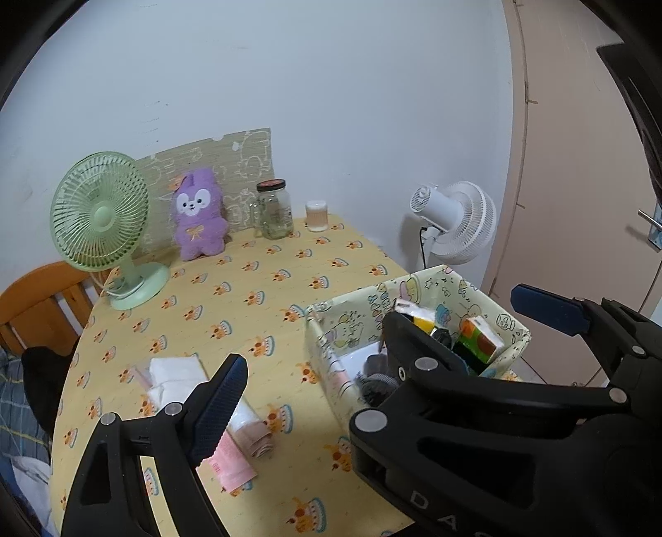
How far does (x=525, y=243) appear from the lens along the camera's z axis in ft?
3.072

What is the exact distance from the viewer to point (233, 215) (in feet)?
2.140

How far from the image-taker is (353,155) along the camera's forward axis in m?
0.684

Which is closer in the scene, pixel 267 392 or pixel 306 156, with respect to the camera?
pixel 267 392

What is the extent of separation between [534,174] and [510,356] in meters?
1.080

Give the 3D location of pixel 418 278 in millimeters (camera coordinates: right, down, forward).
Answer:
(103, -12, 299)

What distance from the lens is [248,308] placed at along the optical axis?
408mm

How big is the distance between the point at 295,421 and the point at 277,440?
1.15 inches

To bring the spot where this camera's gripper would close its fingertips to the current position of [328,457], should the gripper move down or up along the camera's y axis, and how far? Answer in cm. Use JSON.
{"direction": "down", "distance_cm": 13.5}

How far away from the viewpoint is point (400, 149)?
72.3cm

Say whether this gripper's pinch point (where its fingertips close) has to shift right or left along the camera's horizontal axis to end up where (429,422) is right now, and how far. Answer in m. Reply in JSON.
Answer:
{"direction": "right", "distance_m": 0.024}

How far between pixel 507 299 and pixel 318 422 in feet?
4.197

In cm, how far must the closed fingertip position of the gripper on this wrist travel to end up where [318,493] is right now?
16.8

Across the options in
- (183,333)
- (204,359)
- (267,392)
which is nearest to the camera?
(267,392)

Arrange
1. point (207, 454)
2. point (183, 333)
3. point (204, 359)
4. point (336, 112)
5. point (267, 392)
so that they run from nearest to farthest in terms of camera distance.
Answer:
point (207, 454), point (267, 392), point (204, 359), point (183, 333), point (336, 112)

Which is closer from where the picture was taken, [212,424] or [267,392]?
[212,424]

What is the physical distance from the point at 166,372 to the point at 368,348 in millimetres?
253

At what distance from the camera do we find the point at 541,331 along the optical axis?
3.123 ft

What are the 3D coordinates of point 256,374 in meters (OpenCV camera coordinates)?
(-0.099, 0.110, 0.303)

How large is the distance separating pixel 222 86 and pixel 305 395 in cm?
69.3

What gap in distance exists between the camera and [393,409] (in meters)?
0.061

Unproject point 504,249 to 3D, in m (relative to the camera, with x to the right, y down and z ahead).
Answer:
(0.861, -0.197, 1.066)

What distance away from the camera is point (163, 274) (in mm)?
494

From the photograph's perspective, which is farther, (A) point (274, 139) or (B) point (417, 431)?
(A) point (274, 139)

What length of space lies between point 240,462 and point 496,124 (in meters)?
1.320

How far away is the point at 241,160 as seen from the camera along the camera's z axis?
1.894 ft

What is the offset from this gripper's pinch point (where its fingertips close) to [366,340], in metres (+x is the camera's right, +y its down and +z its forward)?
(0.041, 0.030, 0.179)
